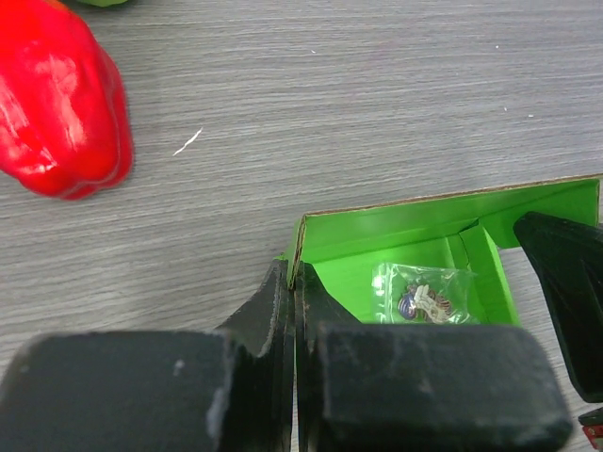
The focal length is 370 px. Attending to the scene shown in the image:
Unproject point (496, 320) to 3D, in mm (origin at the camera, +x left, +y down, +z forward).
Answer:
(-119, 57, 225)

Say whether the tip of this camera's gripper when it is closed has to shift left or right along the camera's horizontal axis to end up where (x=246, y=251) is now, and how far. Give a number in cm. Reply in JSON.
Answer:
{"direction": "left", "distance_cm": 3.0}

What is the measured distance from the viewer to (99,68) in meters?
0.178

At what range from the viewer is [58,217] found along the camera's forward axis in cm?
20.6

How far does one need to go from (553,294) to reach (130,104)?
0.831 feet

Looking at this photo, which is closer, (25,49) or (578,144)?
(25,49)

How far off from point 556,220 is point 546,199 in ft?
0.035

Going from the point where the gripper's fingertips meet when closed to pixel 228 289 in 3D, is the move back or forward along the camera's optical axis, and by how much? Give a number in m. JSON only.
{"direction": "forward", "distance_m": 0.062}

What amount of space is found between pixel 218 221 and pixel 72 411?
0.195 meters

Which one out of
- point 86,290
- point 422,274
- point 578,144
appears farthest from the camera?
point 578,144

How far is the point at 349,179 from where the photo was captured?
9.55 inches

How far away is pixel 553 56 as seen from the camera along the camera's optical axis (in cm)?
30.4

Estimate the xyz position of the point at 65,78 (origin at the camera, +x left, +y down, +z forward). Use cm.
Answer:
(10.7, -6.8, 16.6)

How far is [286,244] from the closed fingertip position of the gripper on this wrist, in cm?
7.5

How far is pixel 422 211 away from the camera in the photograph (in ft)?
0.491

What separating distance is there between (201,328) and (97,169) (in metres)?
0.098

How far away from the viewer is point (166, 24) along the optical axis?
25.0 cm

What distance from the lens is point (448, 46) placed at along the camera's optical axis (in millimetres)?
287

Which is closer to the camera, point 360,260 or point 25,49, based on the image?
point 25,49

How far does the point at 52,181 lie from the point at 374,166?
0.184 m

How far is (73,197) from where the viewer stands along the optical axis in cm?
19.6

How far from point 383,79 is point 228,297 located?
7.41 inches

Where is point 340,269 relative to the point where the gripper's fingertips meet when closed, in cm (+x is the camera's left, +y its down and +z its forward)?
(-2.6, 0.7, 7.2)

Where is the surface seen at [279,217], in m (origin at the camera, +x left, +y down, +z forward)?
(0.014, -0.006, 0.228)

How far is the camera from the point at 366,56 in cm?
27.1

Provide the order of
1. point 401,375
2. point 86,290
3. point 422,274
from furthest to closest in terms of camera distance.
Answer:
point 422,274, point 86,290, point 401,375

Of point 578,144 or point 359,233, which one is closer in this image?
point 359,233
